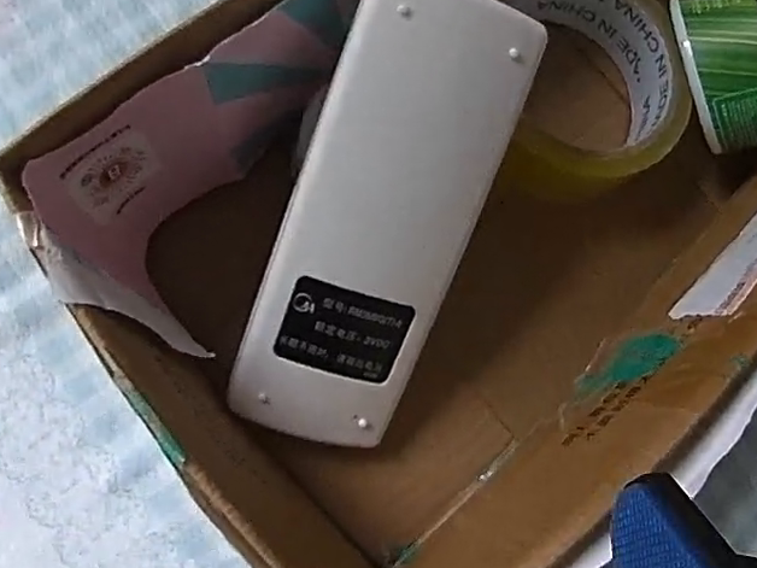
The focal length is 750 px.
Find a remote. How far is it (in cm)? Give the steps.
Pixel: (382, 203)
Edges: (295, 181), (468, 244)
Apparent size = √((468 − 295)² + (244 − 181)²) = 184 px
True size ≈ 5.7 cm
Depth = focal length × true size ÷ apparent size = 750 × 5.7 ÷ 184 = 23.2 cm
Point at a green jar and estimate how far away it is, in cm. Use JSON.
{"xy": [756, 76], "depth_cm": 23.4}
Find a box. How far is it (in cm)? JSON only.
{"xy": [430, 564], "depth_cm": 21.6}
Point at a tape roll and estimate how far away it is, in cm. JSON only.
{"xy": [605, 70], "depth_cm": 30.1}
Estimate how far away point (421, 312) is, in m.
0.23
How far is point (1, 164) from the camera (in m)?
0.19
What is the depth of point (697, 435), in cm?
18.0
